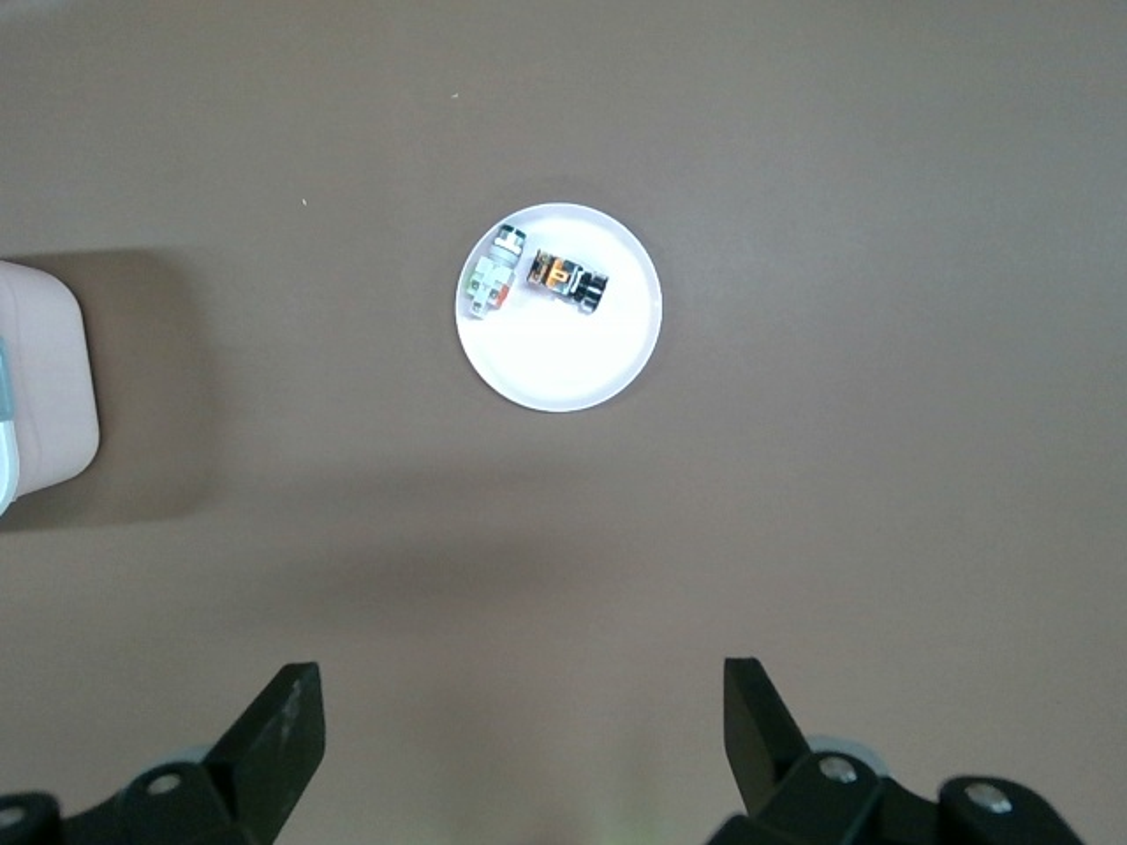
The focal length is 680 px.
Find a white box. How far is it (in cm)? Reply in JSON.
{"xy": [44, 356], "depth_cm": 56.8}
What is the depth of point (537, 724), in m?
0.67
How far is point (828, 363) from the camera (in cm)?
62.7
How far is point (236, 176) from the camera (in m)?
0.62
